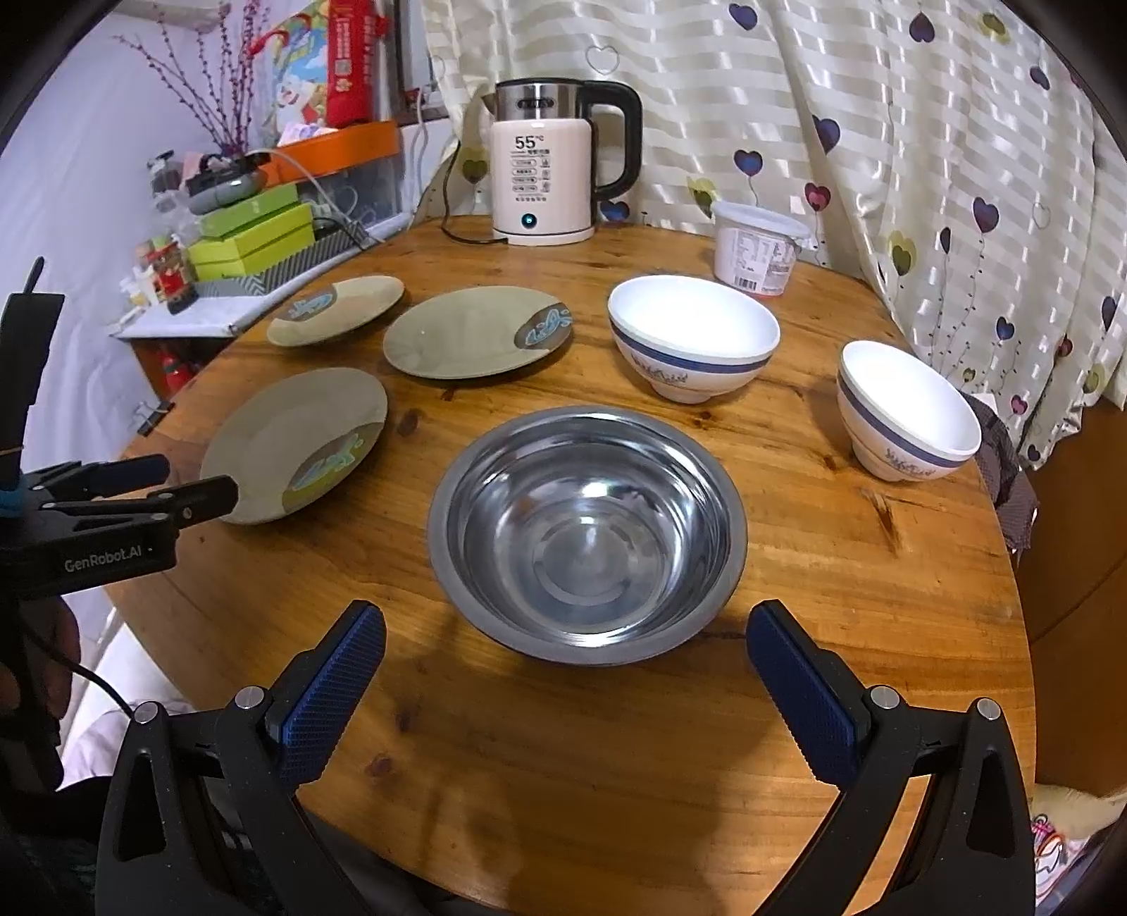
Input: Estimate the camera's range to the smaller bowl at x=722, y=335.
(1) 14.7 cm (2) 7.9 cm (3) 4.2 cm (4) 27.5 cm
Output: 4
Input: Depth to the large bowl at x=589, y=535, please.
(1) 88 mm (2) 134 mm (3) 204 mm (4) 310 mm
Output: 3
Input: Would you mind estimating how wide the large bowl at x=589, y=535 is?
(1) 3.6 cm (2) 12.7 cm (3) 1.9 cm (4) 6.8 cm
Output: 2
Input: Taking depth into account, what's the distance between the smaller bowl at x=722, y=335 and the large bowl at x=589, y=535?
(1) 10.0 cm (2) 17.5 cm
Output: 2
